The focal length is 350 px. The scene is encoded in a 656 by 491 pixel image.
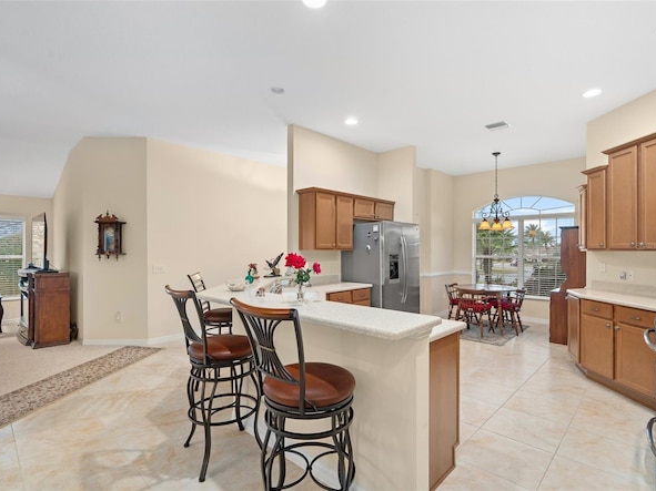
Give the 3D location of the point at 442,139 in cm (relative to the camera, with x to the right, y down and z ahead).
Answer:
(170, -159, 521)

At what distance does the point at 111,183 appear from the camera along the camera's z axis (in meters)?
4.91

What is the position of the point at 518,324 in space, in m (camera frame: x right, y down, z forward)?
(3.31, 1.37, 6.08)

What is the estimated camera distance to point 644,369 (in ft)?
9.85

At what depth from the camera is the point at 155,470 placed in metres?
2.15

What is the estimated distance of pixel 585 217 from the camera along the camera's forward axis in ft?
13.7

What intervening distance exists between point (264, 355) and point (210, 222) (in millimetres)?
4362

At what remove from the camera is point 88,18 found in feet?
7.85

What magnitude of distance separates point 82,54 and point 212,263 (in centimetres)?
338

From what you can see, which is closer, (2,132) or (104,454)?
(104,454)

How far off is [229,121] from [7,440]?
3.68 m

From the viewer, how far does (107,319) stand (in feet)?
16.1

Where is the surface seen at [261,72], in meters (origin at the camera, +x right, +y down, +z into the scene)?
(-0.62, -1.60, 3.18)

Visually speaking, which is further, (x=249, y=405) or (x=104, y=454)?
(x=249, y=405)

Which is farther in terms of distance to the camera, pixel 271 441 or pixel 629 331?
pixel 629 331

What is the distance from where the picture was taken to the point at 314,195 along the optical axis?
445cm

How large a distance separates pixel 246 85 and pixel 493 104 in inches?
108

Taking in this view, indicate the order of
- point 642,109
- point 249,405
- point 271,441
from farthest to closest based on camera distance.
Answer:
point 642,109
point 249,405
point 271,441

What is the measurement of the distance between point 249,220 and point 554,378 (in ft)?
16.0

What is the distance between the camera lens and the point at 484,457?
7.61 feet

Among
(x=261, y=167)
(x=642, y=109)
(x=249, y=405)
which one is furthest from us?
(x=261, y=167)

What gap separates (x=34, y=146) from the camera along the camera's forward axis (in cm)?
520

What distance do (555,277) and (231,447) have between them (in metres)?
6.53
